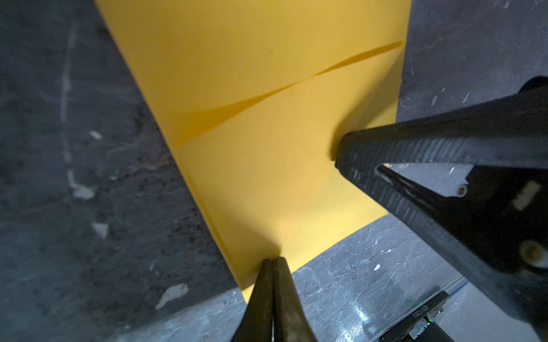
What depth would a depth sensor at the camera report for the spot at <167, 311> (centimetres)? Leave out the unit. 7.8
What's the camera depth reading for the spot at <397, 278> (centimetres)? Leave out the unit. 20.1
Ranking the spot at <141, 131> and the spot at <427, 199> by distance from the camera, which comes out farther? spot at <427, 199>
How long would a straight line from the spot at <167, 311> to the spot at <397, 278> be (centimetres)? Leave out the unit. 22.1
